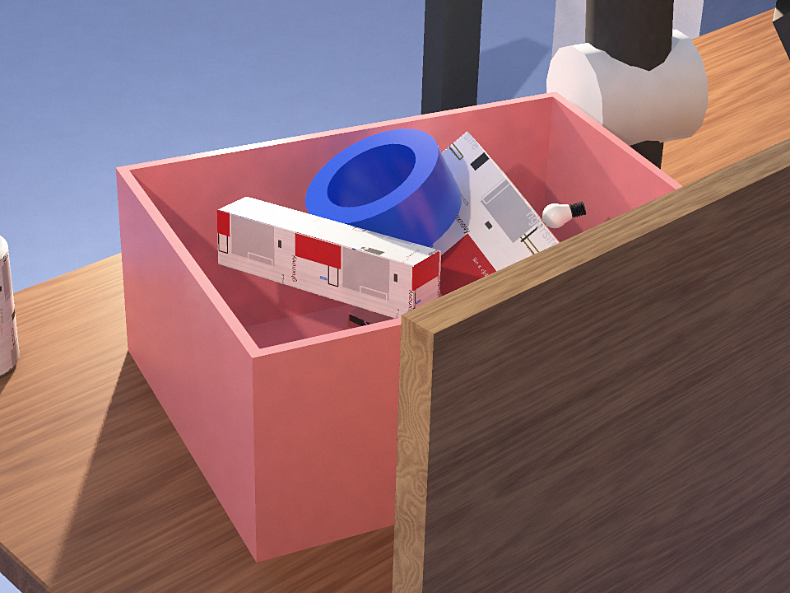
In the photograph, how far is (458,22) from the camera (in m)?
3.05

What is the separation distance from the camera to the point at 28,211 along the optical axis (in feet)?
9.68

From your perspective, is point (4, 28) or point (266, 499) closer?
point (266, 499)

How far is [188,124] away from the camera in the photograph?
10.768 ft

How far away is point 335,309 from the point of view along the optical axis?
4.729ft

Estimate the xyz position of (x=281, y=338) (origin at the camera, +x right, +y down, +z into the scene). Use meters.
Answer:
(-0.097, 0.035, 1.398)

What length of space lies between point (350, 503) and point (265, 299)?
296 millimetres

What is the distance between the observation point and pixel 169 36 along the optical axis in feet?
12.07

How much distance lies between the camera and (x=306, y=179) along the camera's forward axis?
1.37 m

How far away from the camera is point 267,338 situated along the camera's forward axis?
139.8 cm

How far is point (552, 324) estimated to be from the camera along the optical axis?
0.74 metres

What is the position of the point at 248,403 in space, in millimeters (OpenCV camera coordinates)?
(-98, 71, 1092)

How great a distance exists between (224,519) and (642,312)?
19.30 inches

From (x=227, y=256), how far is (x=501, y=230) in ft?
0.70

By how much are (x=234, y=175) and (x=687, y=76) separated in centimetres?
42.1

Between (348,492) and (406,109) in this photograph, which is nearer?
(348,492)

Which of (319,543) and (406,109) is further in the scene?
(406,109)
